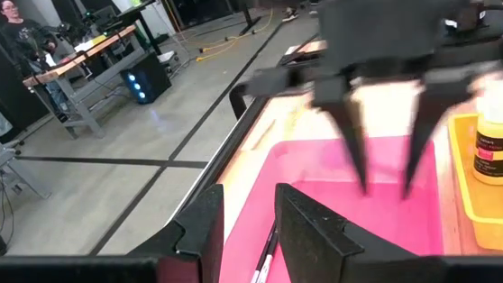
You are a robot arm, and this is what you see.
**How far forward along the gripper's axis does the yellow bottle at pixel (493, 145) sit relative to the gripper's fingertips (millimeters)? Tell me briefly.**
Something like 171 millimeters.

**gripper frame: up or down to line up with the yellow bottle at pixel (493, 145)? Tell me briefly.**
You'd move down.

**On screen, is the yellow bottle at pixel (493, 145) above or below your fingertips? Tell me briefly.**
The yellow bottle at pixel (493, 145) appears above the fingertips in the frame.

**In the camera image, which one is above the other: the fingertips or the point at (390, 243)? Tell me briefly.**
The fingertips appear above the point at (390, 243) in the camera image.

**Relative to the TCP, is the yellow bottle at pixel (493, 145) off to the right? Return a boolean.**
True

